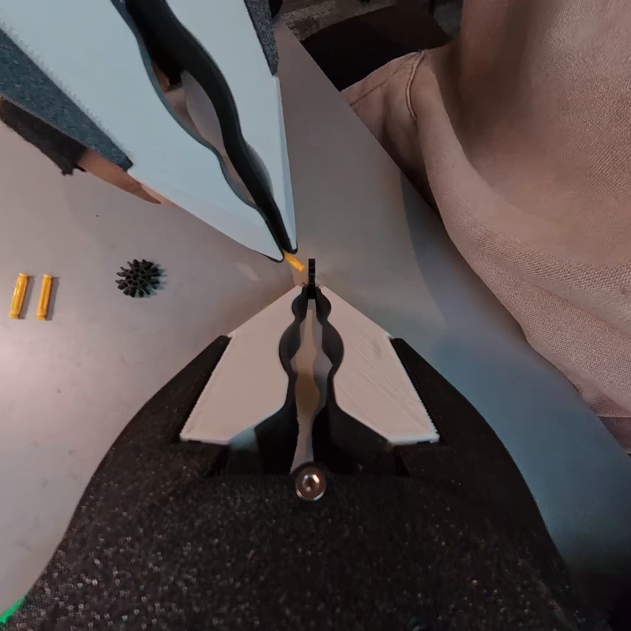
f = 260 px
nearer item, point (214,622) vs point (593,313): Point (214,622).
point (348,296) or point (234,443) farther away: Point (348,296).
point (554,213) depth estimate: 11.4 centimeters.
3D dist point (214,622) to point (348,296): 14.2 centimeters.
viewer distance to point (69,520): 12.4 centimeters.
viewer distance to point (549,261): 11.3 centimeters.
